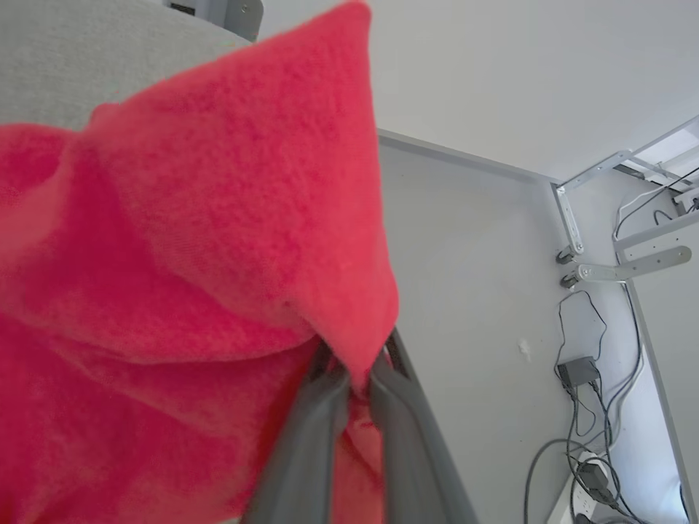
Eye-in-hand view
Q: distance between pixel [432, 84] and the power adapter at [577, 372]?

Approximately 71.7cm.

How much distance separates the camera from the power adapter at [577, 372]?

Depth: 82.4cm.

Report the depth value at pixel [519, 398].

Around 73.8cm.

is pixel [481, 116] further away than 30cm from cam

yes

